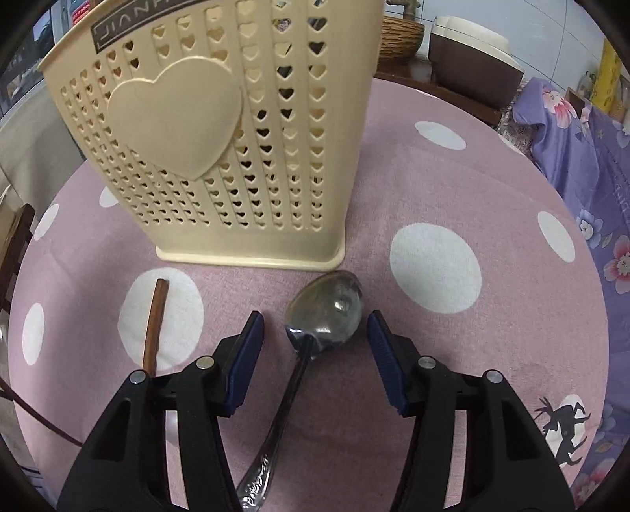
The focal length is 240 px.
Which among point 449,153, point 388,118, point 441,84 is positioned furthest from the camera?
point 441,84

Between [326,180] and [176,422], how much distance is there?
0.144 metres

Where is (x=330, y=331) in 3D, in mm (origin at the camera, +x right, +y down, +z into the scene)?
(6, 34, 102)

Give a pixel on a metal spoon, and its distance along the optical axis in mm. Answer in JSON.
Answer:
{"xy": [324, 310], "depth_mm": 106}

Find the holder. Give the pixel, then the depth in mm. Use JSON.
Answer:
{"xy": [221, 130], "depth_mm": 68}

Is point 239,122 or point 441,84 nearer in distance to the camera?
point 239,122

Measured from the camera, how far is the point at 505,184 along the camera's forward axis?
0.203 metres

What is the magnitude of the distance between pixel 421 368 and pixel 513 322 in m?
0.113

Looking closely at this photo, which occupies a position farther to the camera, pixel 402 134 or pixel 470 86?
pixel 470 86

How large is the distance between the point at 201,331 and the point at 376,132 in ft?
0.827

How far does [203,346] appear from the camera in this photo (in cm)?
11.8

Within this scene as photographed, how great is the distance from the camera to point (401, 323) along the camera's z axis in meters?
0.127

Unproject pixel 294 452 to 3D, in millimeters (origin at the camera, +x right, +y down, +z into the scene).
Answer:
(-11, 96, 89)

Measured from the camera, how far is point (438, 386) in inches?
2.42

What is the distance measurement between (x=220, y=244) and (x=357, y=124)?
0.100 meters

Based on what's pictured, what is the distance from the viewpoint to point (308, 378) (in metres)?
0.111

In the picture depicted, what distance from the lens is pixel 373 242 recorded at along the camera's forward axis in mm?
156

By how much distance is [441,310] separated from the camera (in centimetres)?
13.0

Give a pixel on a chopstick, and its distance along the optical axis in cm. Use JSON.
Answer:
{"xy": [154, 322], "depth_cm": 12.1}

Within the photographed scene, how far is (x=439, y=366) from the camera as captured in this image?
2.76 inches
